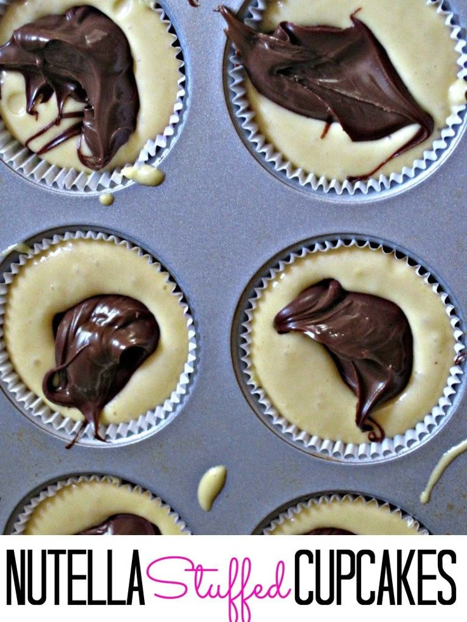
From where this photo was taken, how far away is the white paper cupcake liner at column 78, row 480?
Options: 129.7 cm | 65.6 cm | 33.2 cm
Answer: 33.2 cm
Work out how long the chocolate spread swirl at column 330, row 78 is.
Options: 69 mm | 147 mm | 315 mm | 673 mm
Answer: 69 mm
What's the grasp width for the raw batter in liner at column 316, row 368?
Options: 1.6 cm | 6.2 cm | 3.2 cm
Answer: 6.2 cm
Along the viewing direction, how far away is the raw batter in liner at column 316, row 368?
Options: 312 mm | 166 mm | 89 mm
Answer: 312 mm
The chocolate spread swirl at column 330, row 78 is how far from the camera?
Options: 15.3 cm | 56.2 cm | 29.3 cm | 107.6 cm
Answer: 29.3 cm
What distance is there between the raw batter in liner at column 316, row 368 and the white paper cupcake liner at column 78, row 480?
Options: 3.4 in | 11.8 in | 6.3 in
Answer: 3.4 in
